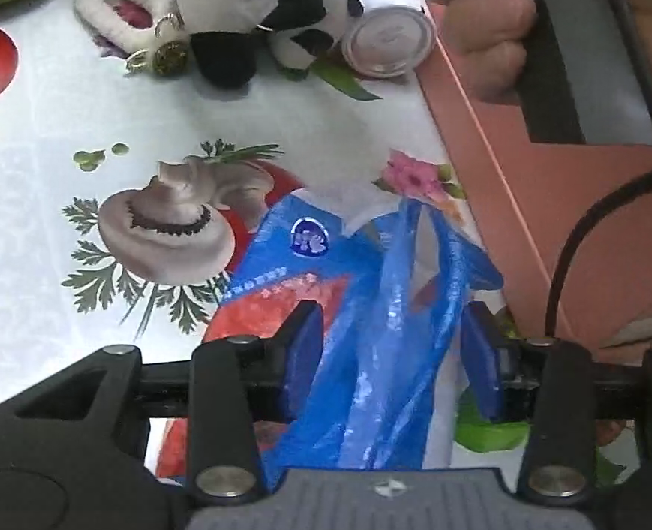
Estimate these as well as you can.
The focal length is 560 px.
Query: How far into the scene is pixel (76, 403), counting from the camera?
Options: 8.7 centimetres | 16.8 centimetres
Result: 8.7 centimetres
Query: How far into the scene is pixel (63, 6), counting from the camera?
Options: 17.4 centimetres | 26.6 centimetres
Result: 26.6 centimetres
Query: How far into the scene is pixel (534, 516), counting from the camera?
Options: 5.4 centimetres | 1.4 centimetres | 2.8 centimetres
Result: 5.4 centimetres
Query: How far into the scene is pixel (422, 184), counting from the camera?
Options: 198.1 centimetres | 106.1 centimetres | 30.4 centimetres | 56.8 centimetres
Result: 30.4 centimetres
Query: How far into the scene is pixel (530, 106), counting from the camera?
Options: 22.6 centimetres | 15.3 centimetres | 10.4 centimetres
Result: 15.3 centimetres
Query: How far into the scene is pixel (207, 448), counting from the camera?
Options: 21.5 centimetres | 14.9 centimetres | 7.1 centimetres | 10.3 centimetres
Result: 7.1 centimetres
